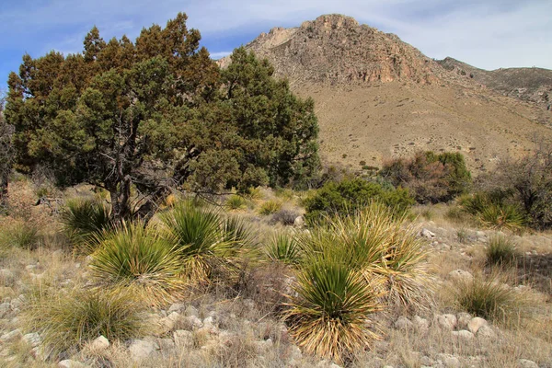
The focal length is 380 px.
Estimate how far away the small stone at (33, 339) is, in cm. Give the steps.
Edges: (22, 338), (41, 338)
True span ≈ 21.0 cm
Apparent span = 41 − 22 = 19 px
Distance from the camera = focal length × true span ÷ apparent span = 380 × 21.0 ÷ 19 = 420.0 cm
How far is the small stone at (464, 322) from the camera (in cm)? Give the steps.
Edges: (464, 312), (464, 329)
True span ≈ 24.9 cm
Apparent span = 329 − 312 = 17 px
Distance from the camera = focal length × true span ÷ apparent span = 380 × 24.9 ÷ 17 = 556.6 cm
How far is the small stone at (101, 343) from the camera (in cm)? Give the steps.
Edges: (89, 343), (109, 343)
True span ≈ 21.6 cm
Apparent span = 109 − 89 = 20 px
Distance from the camera = focal length × true span ÷ apparent span = 380 × 21.6 ÷ 20 = 410.4 cm
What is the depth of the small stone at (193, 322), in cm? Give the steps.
Edges: (190, 315), (199, 328)
True span ≈ 20.2 cm
Apparent span = √((199 − 190)² + (328 − 315)²) = 16 px
Distance from the camera = focal length × true span ÷ apparent span = 380 × 20.2 ÷ 16 = 479.8 cm
